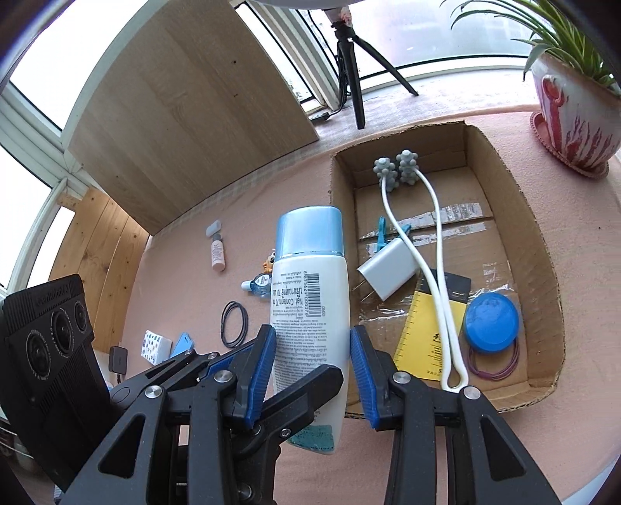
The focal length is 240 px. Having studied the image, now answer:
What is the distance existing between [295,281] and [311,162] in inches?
11.71

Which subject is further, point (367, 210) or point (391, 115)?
point (391, 115)

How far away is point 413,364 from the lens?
0.176 meters

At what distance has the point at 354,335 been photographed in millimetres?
111

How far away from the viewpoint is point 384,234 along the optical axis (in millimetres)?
230

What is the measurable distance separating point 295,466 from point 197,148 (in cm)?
53.3

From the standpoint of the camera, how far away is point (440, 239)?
0.184 metres

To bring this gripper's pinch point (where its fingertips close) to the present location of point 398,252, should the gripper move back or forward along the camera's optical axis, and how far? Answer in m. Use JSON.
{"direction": "forward", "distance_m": 0.066}

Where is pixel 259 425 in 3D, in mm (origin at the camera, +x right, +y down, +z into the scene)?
(-18, 54, 69)

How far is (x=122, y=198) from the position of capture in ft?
1.568

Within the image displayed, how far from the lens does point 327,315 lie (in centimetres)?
11.4

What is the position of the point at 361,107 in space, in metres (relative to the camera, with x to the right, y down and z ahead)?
(0.083, -0.265, 0.323)

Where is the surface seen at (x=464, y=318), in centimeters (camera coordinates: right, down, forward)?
(12.1, 3.9, 15.9)

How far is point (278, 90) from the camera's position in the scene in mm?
311

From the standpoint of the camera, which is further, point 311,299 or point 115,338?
point 115,338

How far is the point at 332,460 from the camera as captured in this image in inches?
6.82

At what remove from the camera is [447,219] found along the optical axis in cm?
21.4

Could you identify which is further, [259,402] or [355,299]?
[355,299]

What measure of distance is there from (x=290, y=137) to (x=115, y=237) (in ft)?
1.886

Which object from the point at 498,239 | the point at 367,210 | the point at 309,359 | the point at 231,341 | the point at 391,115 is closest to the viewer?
the point at 309,359

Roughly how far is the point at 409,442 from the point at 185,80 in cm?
50.4

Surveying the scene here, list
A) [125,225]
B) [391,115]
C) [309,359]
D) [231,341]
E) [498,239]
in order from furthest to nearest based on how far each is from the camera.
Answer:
1. [125,225]
2. [391,115]
3. [231,341]
4. [498,239]
5. [309,359]

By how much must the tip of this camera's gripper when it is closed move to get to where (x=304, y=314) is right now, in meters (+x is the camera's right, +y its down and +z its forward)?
(-0.004, -0.015, -0.015)

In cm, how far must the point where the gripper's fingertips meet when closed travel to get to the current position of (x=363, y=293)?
11.2

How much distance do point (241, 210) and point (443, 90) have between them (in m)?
0.449

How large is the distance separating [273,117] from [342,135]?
4.92 inches

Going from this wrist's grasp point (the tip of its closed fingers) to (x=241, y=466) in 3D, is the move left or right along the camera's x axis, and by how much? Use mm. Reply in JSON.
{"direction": "left", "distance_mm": 23}
